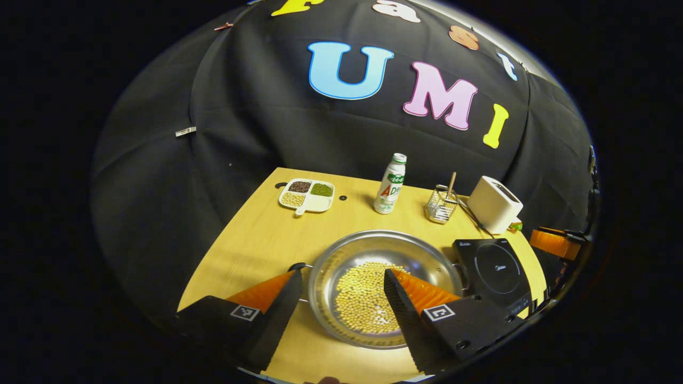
If you measured from the camera, would the surface at (x=389, y=291) or the surface at (x=348, y=81) be closer?
The surface at (x=389, y=291)

Which is closest to the camera between the surface at (x=413, y=97) and the surface at (x=408, y=159)?
The surface at (x=413, y=97)

For this image, determine the depth of the surface at (x=436, y=234).
Roughly 44.8 cm

